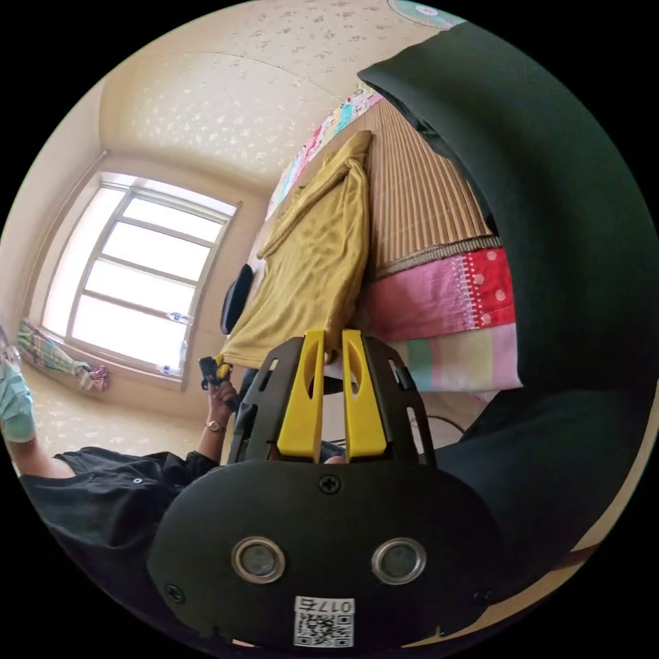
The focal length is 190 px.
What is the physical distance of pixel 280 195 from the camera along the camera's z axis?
1145 mm

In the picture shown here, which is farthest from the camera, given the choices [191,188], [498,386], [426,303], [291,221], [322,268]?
[191,188]

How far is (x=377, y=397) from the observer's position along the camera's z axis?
7.7cm

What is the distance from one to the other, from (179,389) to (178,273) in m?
1.130

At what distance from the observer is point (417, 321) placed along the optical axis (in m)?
0.174

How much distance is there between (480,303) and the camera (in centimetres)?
12.8

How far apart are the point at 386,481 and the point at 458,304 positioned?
0.502 feet

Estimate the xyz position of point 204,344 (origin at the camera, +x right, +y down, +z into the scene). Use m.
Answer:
(-1.115, 0.067, 1.534)

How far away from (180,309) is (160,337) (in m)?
0.323

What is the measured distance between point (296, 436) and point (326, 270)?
274 millimetres

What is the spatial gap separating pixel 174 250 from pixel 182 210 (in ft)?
1.734

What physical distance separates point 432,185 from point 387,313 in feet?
0.555

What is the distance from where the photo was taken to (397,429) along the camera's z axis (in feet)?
0.210

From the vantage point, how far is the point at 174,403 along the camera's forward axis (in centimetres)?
132.8

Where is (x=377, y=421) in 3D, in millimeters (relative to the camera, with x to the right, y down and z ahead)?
(19, 32, 68)

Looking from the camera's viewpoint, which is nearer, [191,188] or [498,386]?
[498,386]

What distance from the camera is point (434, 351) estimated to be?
0.163 meters

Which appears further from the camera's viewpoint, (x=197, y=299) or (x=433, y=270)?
(x=197, y=299)

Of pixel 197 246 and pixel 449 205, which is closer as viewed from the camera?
pixel 449 205

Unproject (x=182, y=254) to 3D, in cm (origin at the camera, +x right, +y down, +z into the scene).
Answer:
(-152.0, -86.3, 155.4)

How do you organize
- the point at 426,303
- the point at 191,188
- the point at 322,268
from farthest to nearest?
1. the point at 191,188
2. the point at 322,268
3. the point at 426,303

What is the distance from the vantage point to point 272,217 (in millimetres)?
1093

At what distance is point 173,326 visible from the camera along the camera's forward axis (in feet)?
4.829
